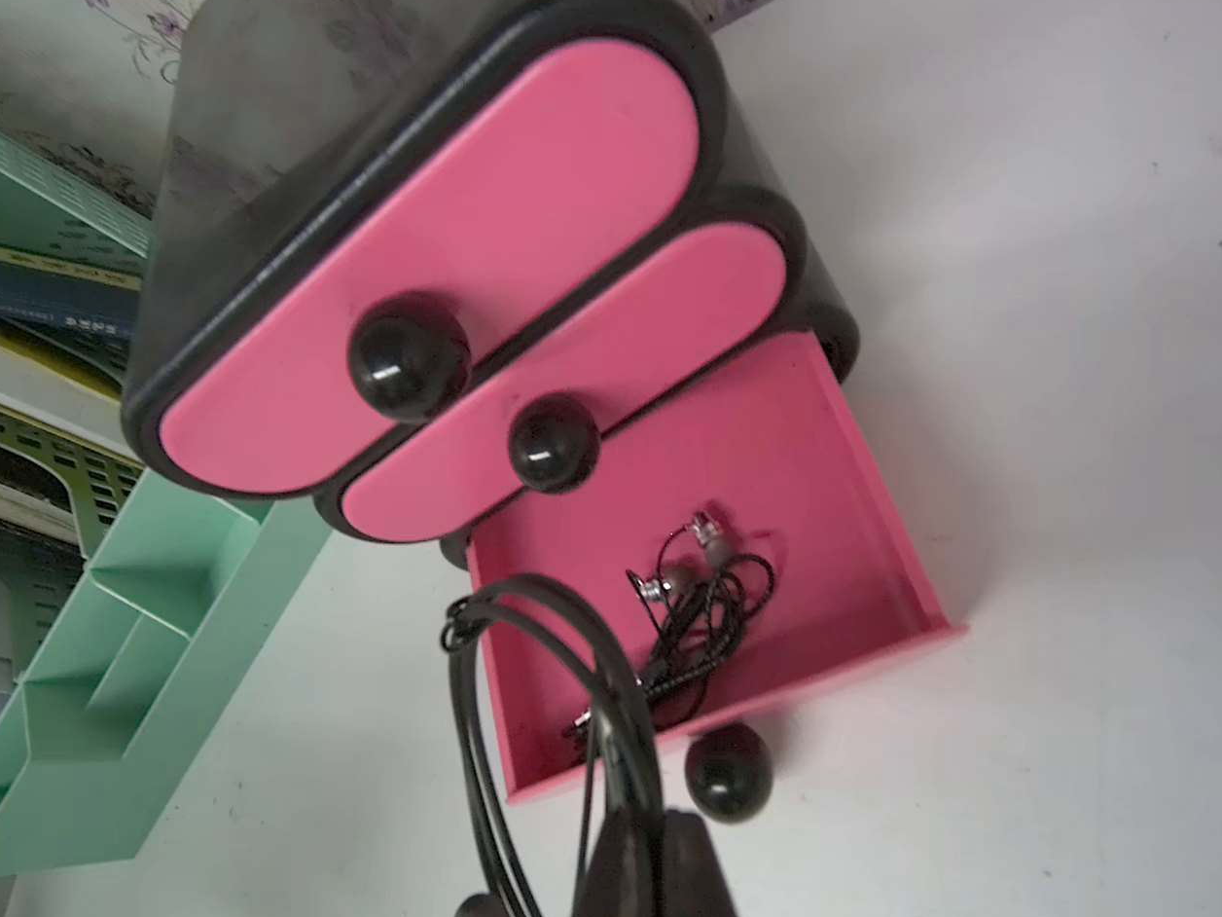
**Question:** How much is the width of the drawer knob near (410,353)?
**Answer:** approximately 3 centimetres

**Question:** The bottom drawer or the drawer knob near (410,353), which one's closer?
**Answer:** the drawer knob

